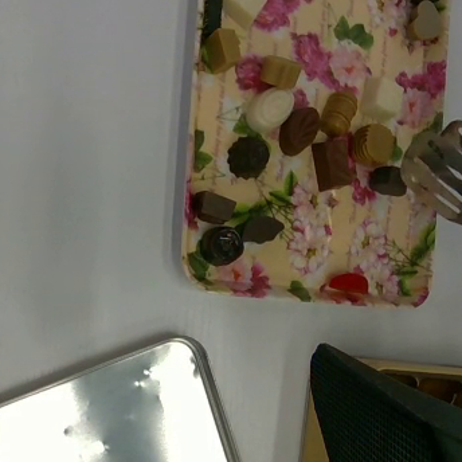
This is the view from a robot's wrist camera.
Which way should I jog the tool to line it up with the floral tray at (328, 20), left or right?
right
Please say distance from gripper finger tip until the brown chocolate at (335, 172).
approximately 285 mm
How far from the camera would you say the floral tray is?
approximately 391 mm
